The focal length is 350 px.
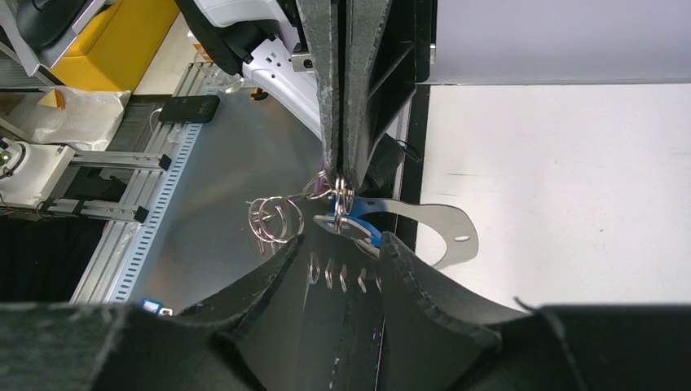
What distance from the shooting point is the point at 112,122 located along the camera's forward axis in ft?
6.700

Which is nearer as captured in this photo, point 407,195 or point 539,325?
point 539,325

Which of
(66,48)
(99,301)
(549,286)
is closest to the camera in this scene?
(66,48)

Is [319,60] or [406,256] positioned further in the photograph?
[319,60]

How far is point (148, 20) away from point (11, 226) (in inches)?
72.25

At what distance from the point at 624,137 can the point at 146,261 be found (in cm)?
88.2

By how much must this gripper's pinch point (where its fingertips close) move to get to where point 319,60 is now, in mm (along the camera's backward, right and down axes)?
(9, -10, -73)

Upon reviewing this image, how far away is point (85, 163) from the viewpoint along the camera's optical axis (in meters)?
0.807

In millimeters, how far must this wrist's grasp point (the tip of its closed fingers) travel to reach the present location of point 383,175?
375

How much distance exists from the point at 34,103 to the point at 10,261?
2.073 metres

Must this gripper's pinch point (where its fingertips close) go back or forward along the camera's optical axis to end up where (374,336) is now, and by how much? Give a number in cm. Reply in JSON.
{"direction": "forward", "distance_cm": 37.4}

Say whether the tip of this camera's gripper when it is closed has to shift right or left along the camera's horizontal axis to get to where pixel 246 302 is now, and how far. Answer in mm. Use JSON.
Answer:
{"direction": "left", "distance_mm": 21}

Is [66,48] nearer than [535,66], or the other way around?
[66,48]

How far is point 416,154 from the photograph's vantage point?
2.115ft

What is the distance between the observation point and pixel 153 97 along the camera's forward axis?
2.122 meters

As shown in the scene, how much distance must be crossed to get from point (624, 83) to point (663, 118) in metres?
0.098

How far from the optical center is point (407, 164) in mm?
645

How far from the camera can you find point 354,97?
0.138 m

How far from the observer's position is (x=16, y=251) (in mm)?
812

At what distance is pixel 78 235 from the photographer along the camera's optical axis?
0.802 metres

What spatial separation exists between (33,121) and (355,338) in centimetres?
267.0

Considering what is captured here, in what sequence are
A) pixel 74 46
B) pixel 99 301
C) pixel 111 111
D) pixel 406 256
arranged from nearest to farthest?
pixel 406 256
pixel 99 301
pixel 74 46
pixel 111 111

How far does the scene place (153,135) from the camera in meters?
0.817

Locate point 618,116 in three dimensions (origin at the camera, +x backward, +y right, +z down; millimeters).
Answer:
(-605, 474, -143)

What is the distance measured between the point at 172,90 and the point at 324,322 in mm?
2005

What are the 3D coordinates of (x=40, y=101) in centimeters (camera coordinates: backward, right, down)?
(-223.8, -196.6, -62.4)

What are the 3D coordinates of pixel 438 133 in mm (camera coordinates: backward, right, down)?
(-663, 175, -123)
